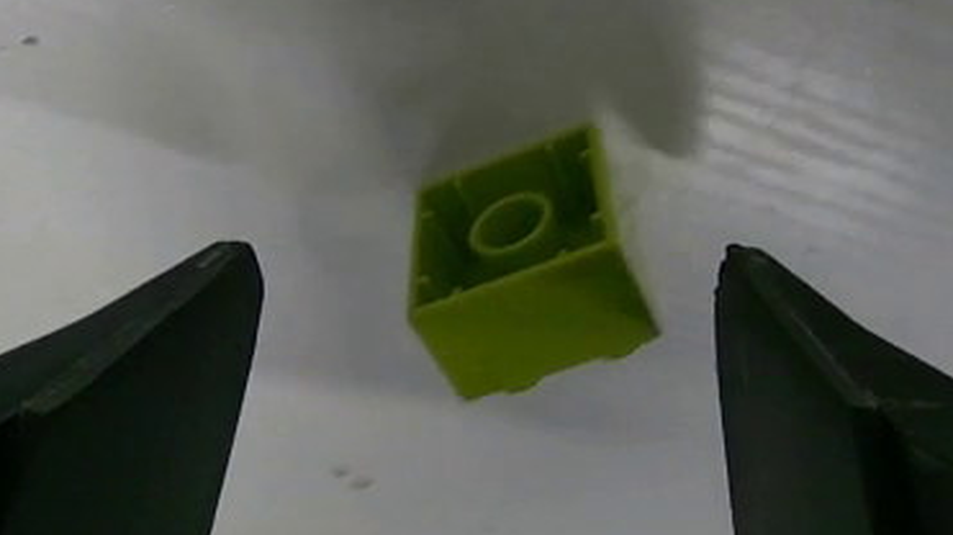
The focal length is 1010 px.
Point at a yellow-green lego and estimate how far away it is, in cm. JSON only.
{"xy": [522, 279], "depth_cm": 13.6}
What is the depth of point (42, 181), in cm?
16.3
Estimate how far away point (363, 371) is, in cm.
18.7
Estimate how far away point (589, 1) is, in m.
0.148
